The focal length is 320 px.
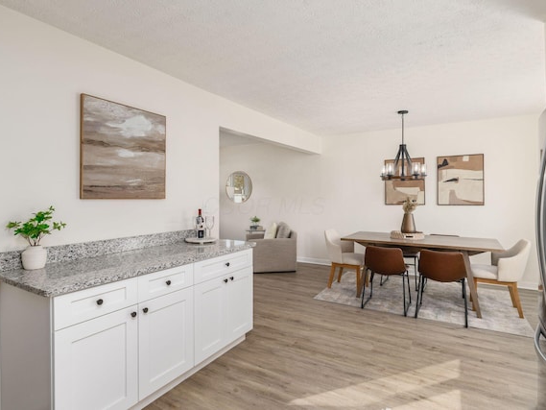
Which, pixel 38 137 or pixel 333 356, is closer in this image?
pixel 38 137

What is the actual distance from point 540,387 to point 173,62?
3.10m

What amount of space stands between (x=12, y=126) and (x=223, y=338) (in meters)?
2.07

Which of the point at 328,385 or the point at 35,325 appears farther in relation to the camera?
the point at 328,385

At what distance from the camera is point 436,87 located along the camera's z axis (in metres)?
3.42

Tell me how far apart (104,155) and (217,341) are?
1.69 metres

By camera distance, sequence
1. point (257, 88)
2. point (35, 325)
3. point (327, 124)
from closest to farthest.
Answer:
point (35, 325)
point (257, 88)
point (327, 124)

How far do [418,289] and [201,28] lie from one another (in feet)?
12.2

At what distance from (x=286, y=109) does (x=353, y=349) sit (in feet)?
9.52

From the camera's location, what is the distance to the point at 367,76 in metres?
3.06

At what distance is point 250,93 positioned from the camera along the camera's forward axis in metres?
3.49

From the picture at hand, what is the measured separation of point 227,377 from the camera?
232 cm

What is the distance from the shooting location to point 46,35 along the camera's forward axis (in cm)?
205

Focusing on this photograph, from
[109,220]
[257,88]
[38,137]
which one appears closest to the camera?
[38,137]

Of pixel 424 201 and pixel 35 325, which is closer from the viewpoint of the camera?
pixel 35 325

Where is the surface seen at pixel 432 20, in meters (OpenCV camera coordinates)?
(1.05, -1.21, 2.12)

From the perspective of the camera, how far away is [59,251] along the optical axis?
206 centimetres

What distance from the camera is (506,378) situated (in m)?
2.36

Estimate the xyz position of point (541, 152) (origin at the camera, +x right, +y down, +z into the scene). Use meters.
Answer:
(1.20, -0.24, 1.46)

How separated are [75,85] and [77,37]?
0.35 meters

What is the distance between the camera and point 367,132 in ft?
18.8

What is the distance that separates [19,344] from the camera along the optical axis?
65.5 inches

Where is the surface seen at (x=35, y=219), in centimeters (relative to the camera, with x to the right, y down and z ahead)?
(-141, 9, 184)
